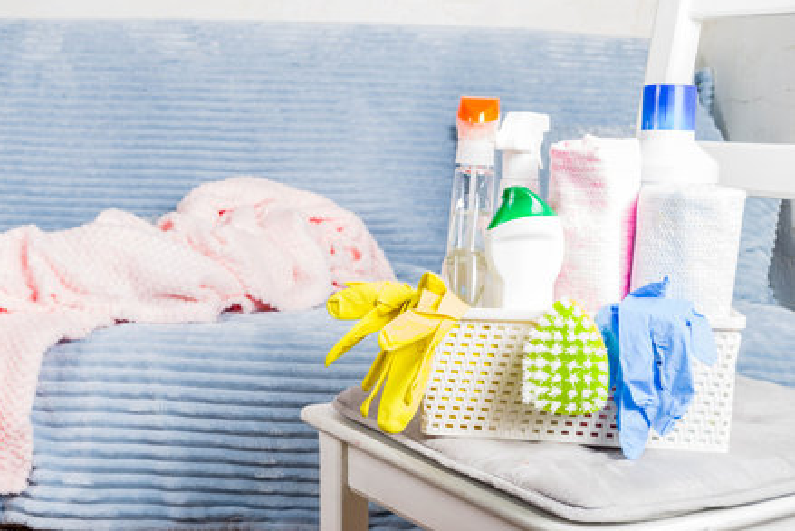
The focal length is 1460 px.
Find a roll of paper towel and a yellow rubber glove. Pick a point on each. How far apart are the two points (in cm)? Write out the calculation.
Roll of paper towel: pixel (594, 216), depth ~ 141.3 cm
Yellow rubber glove: pixel (397, 339), depth ~ 131.0 cm
Gap across the image ~ 22.6 cm
Depth gap = 141.3 - 131.0 = 10.3 cm
Total distance = sqrt(gap across the image**2 + depth gap**2) = sqrt(22.6**2 + 10.3**2) = 24.8 cm
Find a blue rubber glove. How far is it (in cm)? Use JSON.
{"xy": [652, 361], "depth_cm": 128.4}
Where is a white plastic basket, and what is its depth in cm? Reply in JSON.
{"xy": [502, 410], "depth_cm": 134.2}
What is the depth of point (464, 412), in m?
1.348
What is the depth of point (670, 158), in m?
1.430
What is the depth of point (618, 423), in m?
1.287
